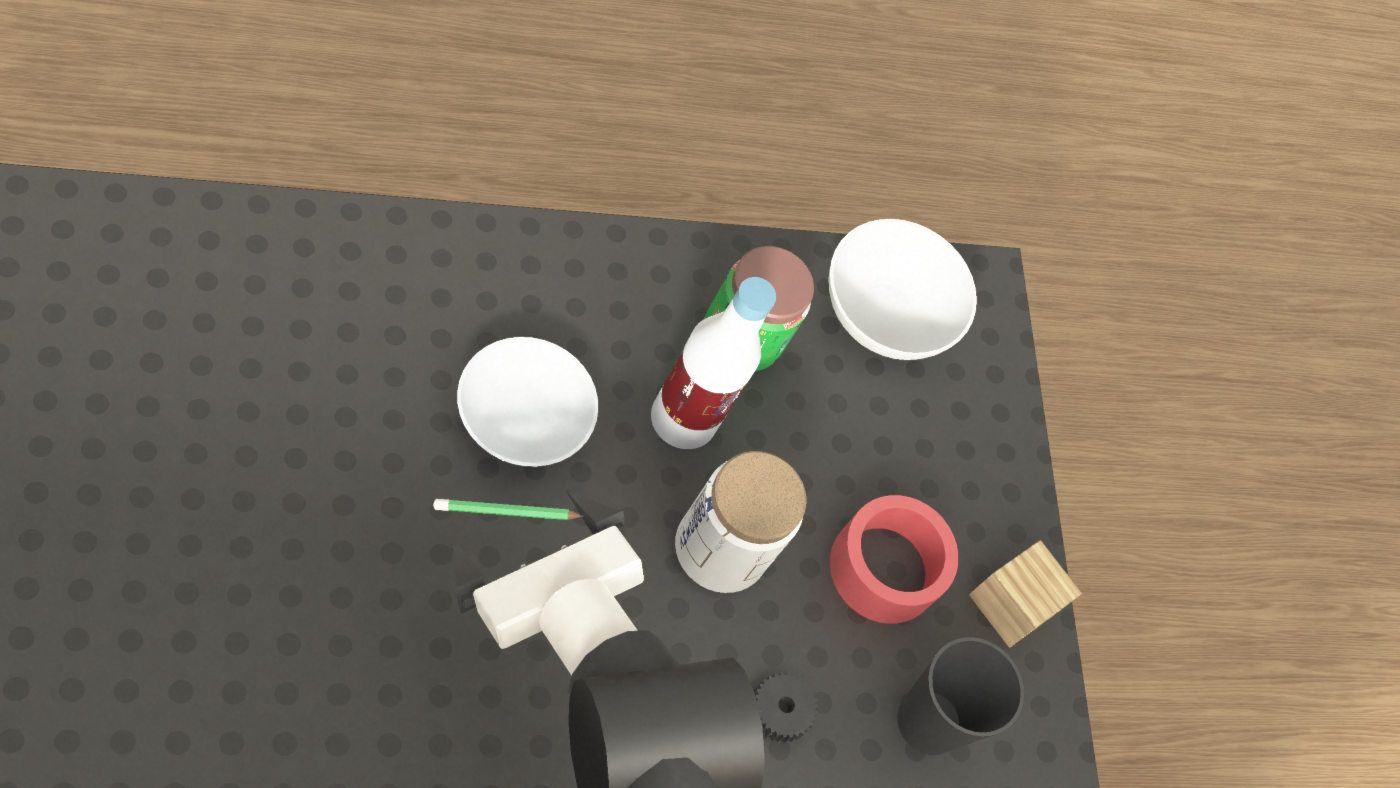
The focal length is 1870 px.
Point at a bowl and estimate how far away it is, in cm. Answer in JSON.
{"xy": [901, 289], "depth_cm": 175.4}
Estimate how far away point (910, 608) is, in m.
1.575
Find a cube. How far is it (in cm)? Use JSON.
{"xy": [1025, 593], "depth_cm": 158.9}
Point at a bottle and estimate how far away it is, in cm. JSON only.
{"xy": [713, 368], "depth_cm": 150.3}
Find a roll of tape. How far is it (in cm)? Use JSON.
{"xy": [919, 534], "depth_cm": 162.9}
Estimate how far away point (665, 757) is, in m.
1.226
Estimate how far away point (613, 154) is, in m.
2.504
